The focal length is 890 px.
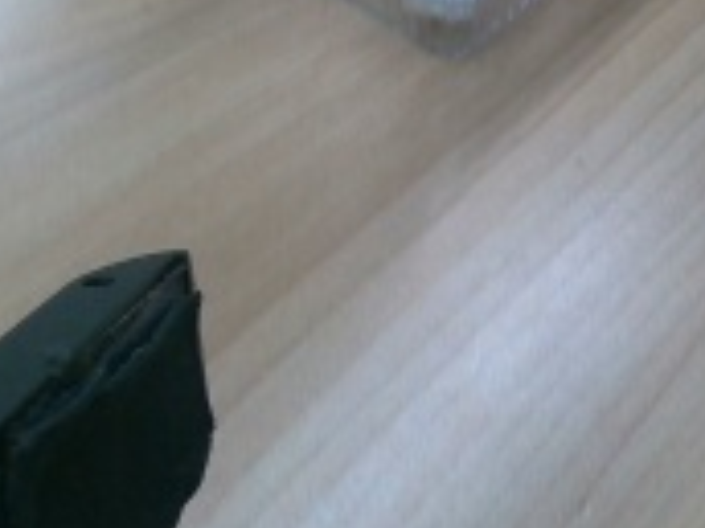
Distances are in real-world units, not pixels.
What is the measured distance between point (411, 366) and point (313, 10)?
4.30 inches

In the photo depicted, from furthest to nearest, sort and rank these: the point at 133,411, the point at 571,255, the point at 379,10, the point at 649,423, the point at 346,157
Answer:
the point at 379,10 > the point at 346,157 > the point at 571,255 > the point at 649,423 > the point at 133,411

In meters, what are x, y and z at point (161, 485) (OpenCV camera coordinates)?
(-0.019, 0.023, 0.094)

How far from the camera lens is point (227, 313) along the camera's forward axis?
0.636 ft

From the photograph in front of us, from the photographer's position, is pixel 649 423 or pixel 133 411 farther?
pixel 649 423

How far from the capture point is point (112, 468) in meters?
0.084

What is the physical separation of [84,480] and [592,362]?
0.124 meters

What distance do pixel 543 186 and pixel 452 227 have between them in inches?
0.96

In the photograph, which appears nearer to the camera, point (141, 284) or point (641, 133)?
point (141, 284)

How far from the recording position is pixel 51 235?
0.209 m

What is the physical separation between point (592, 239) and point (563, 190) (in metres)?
0.015

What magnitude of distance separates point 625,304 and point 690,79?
0.072 meters

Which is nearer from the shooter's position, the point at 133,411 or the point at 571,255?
the point at 133,411

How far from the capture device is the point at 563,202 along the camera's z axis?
0.666ft

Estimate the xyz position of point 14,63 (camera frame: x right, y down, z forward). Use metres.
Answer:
(-0.081, -0.049, 0.239)

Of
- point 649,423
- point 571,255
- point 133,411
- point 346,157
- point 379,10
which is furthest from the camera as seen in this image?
point 379,10

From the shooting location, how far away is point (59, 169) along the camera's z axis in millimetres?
219

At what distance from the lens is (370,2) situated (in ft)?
0.774

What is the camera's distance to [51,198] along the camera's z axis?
21.5 cm

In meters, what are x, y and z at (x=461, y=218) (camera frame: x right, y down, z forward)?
(0.025, -0.010, 0.203)

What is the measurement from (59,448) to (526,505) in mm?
109

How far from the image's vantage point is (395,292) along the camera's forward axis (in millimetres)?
193

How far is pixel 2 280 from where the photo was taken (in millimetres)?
203
